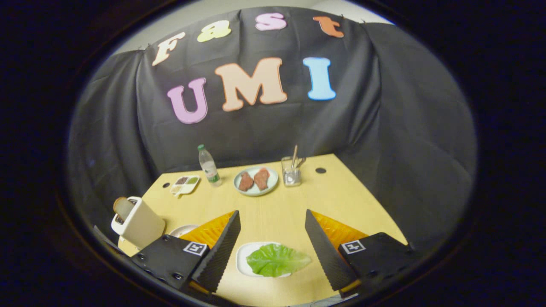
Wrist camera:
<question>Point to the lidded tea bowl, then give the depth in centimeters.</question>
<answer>lidded tea bowl not found</answer>
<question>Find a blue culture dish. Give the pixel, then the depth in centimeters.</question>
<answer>not in the image</answer>
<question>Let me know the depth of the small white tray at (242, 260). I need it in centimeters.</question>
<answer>27.4</answer>
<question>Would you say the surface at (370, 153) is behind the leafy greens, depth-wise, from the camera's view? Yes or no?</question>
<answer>yes</answer>
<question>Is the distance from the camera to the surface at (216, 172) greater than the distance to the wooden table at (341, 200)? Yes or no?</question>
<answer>yes</answer>
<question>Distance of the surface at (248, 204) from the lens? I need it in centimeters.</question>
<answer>51.4</answer>
